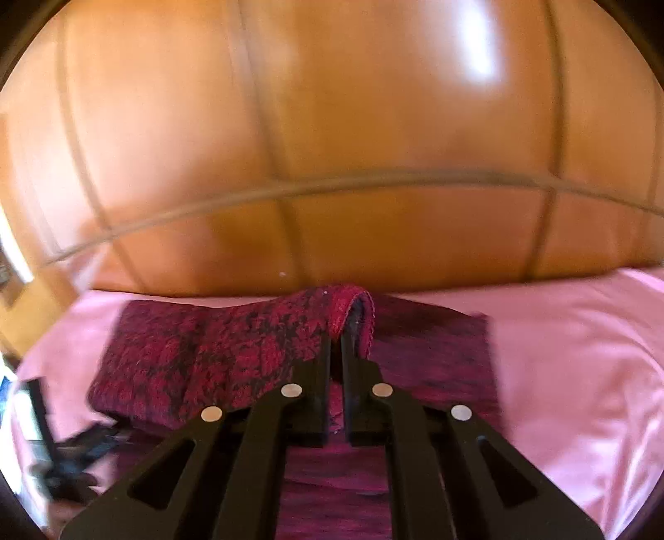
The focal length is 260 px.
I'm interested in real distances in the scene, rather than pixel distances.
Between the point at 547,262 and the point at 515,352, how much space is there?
25.0 centimetres

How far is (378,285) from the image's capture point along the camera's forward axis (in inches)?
16.39

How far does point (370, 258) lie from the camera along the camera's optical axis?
386mm

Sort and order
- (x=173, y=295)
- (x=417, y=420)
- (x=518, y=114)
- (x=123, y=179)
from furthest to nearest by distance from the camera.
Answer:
(x=173, y=295) → (x=123, y=179) → (x=518, y=114) → (x=417, y=420)

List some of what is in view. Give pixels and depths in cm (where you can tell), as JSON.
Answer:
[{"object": "sleeve", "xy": [216, 362]}, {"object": "glossy wooden panelled wall", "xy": [332, 146], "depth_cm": 27.6}]

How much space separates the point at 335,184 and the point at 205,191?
184 mm

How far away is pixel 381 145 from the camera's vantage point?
0.271 meters

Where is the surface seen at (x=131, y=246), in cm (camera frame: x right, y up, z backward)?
(-38.3, 6.3, -38.5)

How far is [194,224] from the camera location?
357 mm

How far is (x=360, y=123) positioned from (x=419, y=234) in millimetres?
176

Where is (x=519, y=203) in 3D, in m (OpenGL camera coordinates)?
(0.282, 0.112, -0.294)

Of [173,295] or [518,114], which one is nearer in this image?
[518,114]

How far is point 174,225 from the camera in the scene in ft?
1.169

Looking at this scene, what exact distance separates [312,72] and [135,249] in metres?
0.431

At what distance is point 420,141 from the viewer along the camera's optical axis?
10.24 inches

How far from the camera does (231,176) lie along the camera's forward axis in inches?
11.96

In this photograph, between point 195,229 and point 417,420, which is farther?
point 195,229

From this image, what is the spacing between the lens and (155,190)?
309 mm
